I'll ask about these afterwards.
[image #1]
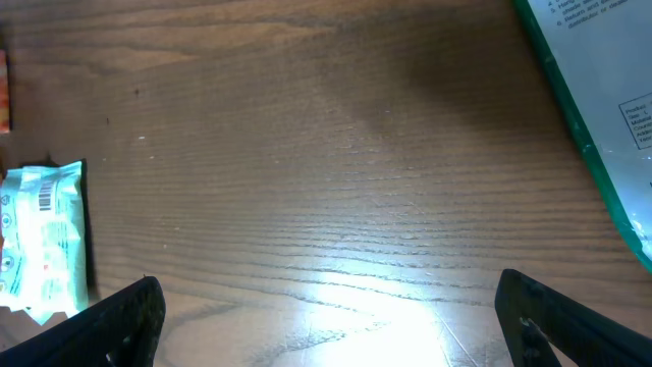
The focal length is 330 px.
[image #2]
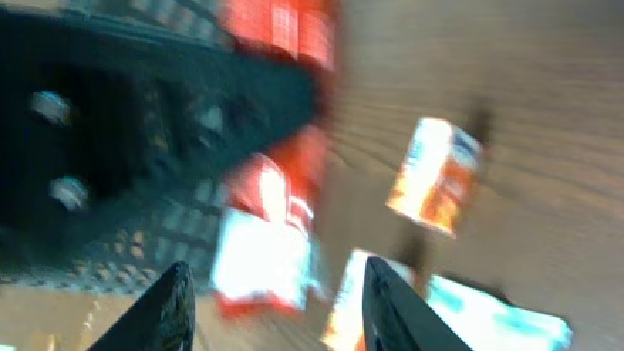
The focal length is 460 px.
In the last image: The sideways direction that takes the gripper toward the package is right.
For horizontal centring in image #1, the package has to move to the right.
